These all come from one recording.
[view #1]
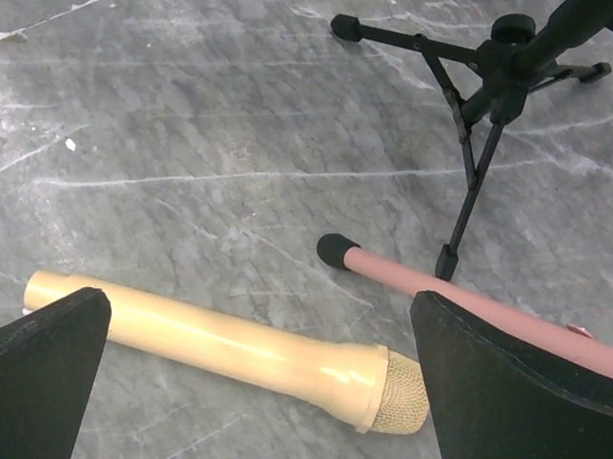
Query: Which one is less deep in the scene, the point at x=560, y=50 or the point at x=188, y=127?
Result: The point at x=560, y=50
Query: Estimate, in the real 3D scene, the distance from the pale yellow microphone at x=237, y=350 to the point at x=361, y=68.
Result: 7.8 inches
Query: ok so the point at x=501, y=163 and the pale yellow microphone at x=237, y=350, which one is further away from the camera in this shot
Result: The point at x=501, y=163
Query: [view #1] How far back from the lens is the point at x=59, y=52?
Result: 13.2 inches
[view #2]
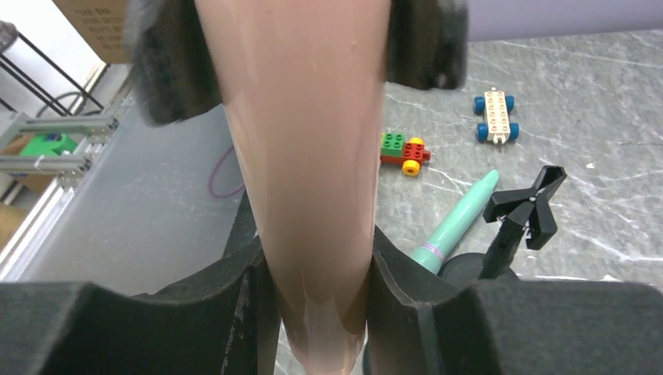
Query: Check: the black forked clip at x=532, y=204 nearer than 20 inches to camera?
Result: Yes
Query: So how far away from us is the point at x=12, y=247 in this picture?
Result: 25.0 inches
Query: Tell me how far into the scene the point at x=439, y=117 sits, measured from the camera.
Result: 24.4 inches
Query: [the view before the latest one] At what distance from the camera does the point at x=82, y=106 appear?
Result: 13.1 inches
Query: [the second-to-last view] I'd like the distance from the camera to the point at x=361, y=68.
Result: 13.9 inches
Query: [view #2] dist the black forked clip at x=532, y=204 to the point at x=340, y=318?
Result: 8.7 inches
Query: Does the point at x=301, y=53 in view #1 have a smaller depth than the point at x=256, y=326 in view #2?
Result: No
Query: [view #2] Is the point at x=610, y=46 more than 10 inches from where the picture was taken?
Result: Yes
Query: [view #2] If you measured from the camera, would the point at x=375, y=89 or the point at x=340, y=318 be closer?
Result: The point at x=375, y=89
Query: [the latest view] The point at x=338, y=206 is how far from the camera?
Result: 3.1 inches
